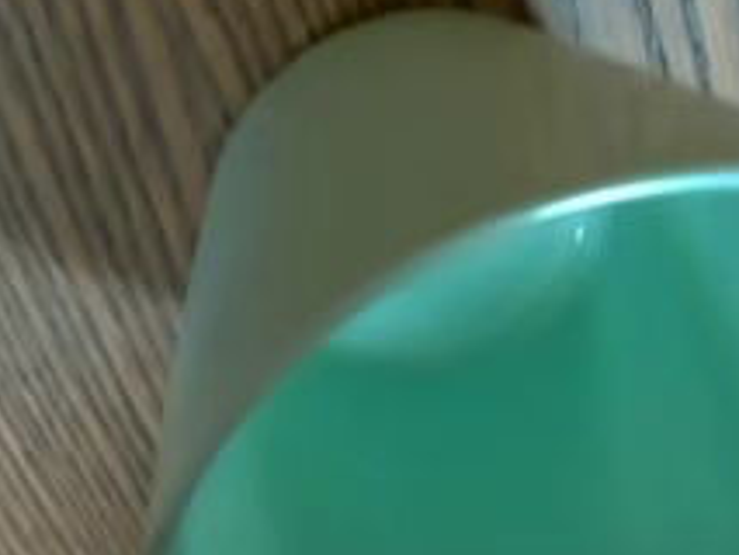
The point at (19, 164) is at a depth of 5.9in.
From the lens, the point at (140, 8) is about 5.6in away.
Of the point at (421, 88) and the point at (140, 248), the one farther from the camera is the point at (140, 248).
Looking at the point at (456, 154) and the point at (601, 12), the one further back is the point at (601, 12).
